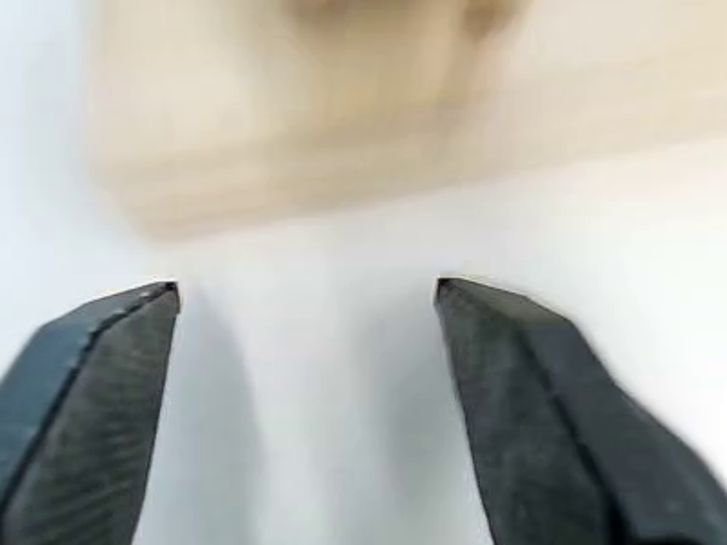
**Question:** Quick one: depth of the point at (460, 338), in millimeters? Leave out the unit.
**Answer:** 86

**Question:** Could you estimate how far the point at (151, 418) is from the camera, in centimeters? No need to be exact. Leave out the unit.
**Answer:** 8

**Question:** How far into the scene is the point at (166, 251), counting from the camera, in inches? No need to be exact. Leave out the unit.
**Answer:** 4

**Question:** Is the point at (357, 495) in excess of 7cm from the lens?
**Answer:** yes

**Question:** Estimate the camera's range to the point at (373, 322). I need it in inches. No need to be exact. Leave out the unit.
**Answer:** 4

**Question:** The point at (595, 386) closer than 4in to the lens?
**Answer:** yes

